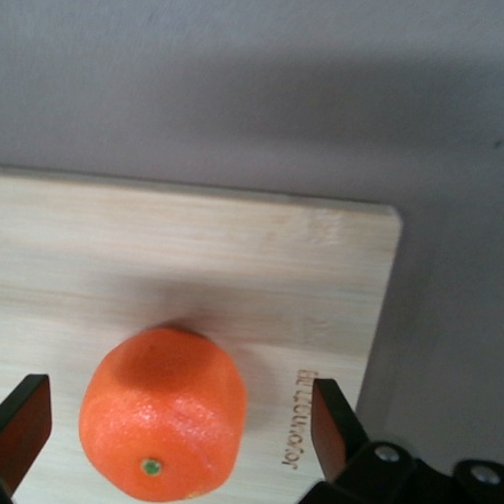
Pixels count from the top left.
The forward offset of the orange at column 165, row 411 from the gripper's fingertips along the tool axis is 8 millimeters.
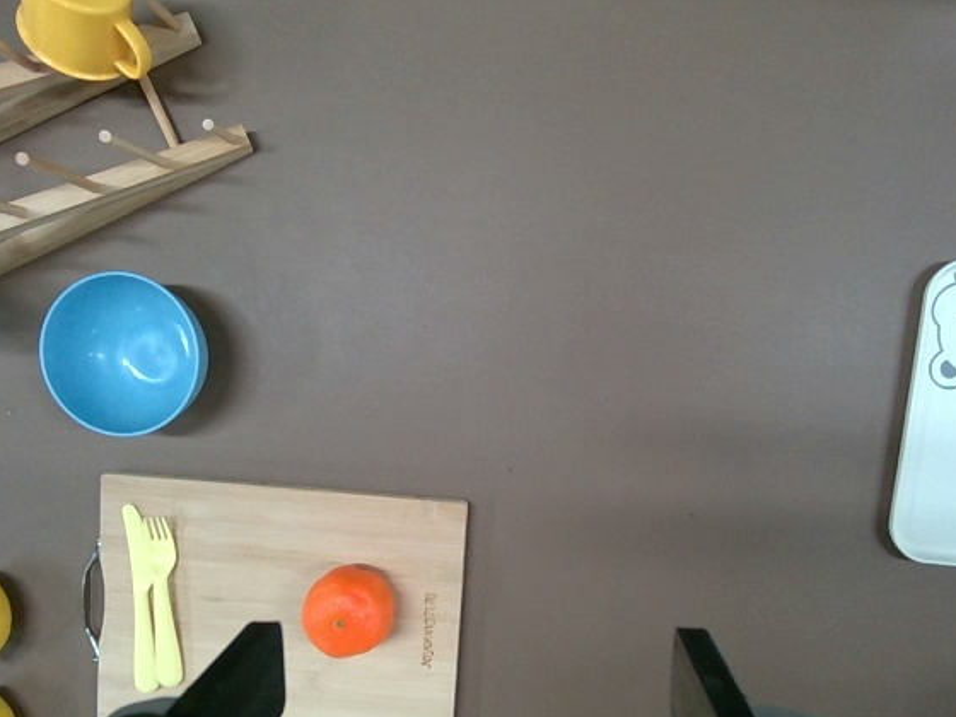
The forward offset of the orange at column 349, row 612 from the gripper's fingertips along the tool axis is 360 millimeters.
